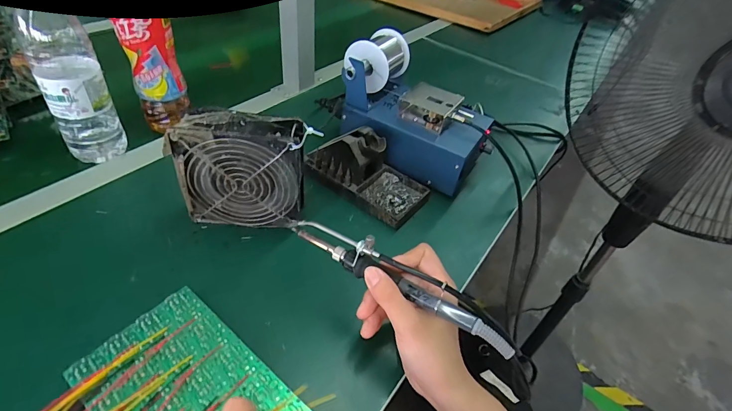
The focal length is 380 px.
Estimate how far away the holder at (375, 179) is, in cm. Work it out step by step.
Opposite edges: (330, 140), (409, 219)
Real size across the line of sight ≈ 13.8 cm
Size in pixels = √((409 − 330)² + (219 − 140)²) = 112 px
Distance from the camera = focal length × real size / size in pixels = 380 × 13.8 / 112 = 46.8 cm
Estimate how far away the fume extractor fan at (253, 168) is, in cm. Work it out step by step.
Opposite edges: (164, 135), (323, 135)
Real size across the line of sight ≈ 16.6 cm
Size in pixels = 323 − 164 = 159 px
Distance from the camera = focal length × real size / size in pixels = 380 × 16.6 / 159 = 39.7 cm
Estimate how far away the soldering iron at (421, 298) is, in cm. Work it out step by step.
Opposite edges: (307, 221), (521, 355)
Real size across the line of sight ≈ 20.4 cm
Size in pixels = √((521 − 307)² + (355 − 221)²) = 252 px
Distance from the camera = focal length × real size / size in pixels = 380 × 20.4 / 252 = 30.8 cm
